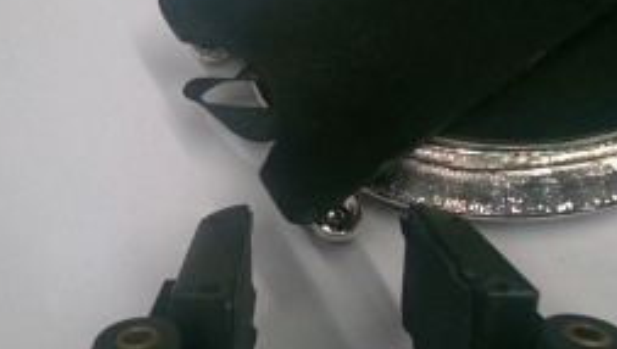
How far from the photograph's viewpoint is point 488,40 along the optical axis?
122 millimetres

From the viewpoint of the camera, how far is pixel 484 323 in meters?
0.067

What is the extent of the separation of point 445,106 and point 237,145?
0.049 metres

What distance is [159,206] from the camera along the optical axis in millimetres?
122

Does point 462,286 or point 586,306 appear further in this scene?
point 586,306

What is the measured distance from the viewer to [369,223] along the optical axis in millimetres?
123

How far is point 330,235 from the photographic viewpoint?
114 mm

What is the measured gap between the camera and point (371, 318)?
0.113m

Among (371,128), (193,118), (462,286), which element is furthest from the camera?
(193,118)

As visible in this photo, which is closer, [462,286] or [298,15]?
[462,286]

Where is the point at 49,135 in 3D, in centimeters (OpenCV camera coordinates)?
(-6.4, -1.0, 12.9)

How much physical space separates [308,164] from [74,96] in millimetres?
68

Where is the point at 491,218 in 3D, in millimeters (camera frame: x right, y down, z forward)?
(41, 10, 120)

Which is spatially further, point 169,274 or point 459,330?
point 169,274

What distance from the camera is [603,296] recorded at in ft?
0.386

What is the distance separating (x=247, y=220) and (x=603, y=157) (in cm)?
8.1

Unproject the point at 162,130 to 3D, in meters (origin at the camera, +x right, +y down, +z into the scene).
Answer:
(-0.036, -0.011, 0.130)

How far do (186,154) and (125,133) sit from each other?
17mm

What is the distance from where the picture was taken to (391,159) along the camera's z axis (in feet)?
0.353

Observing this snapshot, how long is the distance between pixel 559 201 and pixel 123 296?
98mm

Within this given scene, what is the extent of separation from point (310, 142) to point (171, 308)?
0.052 metres

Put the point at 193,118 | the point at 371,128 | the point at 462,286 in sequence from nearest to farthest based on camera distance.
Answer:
the point at 462,286, the point at 371,128, the point at 193,118

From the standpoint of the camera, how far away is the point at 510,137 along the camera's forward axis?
0.393 ft
